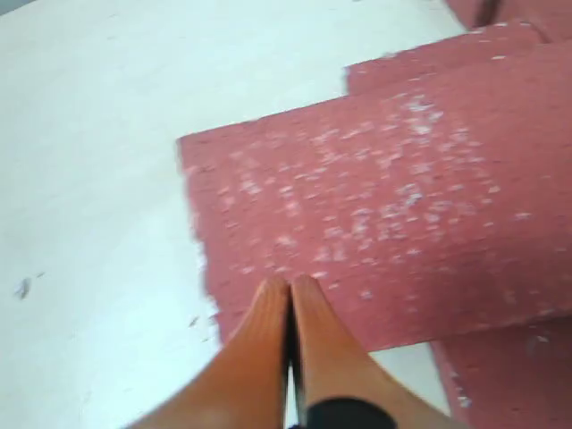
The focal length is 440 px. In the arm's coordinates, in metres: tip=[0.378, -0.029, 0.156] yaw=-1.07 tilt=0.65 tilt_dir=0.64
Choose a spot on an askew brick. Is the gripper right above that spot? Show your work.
Askew brick: at (507, 377)
Spot straight below the gripper: (314, 319)
Gap right in the image ≈ 0.093 m
Gap up in the image ≈ -0.027 m
Image right, in the arm's axes = (cos(yaw), sin(yaw)) = (cos(-1.07), sin(-1.07)) = (0.480, -0.877)
Image up, in the arm's axes = (-sin(yaw), cos(yaw)) = (0.877, 0.480)
Move = gap right × image right + gap up × image up = 0.093 × (0.480, -0.877) + (-0.027) × (0.877, 0.480) = (0.021, -0.095) m
New position = tip + move = (0.378, -0.029) + (0.021, -0.095) = (0.399, -0.124) m
Length of the move = √(0.021² + (-0.095)²) = 0.097 m
Lined up (within 0.02 m)? 0.097 ≥ 0.02, so no
